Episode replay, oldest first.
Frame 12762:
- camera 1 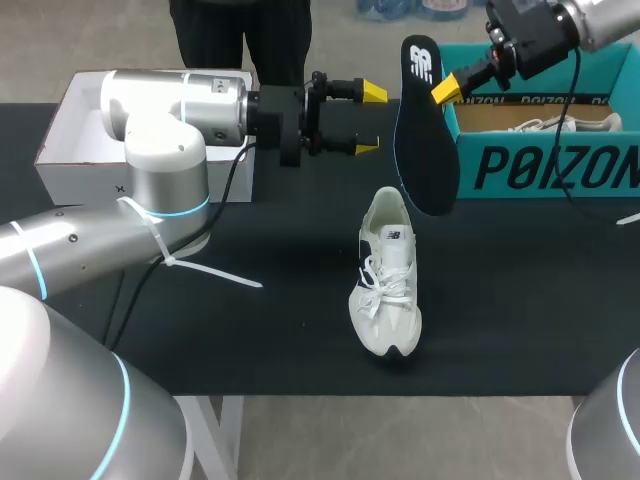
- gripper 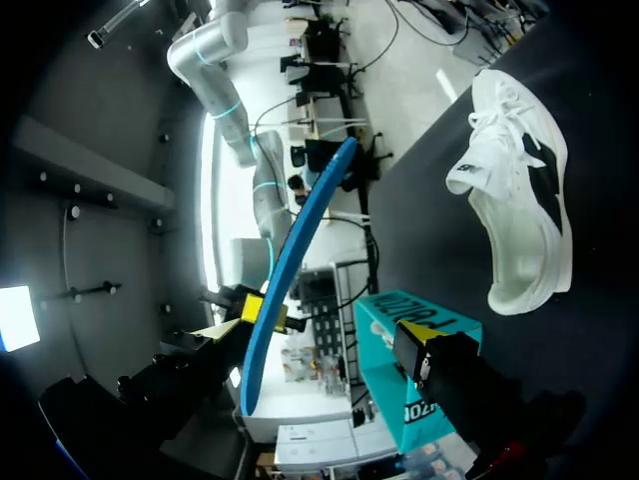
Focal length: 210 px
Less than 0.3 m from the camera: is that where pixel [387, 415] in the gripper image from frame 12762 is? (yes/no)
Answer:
No.
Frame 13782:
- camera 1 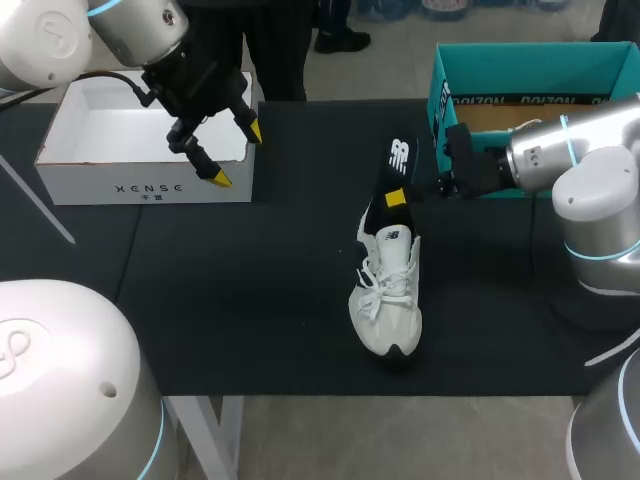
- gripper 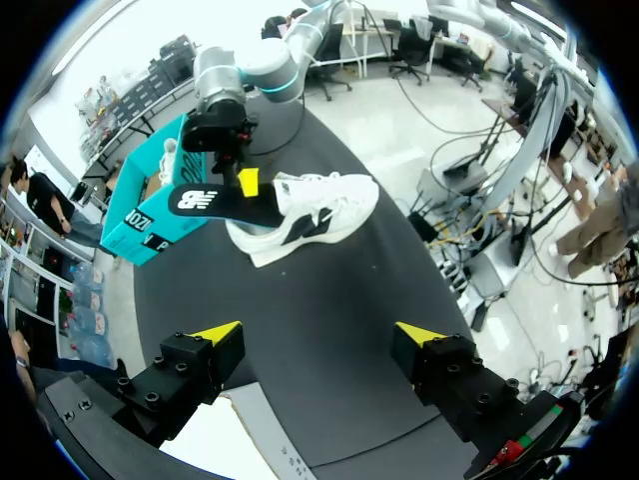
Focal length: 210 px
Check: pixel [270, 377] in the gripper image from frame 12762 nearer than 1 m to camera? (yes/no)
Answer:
No.
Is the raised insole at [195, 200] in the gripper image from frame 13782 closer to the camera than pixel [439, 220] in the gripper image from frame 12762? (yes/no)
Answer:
Yes.
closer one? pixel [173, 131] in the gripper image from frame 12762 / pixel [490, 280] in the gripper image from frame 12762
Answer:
Pixel [490, 280] in the gripper image from frame 12762.
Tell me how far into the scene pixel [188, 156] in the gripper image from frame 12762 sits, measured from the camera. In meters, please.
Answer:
2.81 m.
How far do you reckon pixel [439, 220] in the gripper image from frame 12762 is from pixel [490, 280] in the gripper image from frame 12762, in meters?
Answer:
0.18 m.
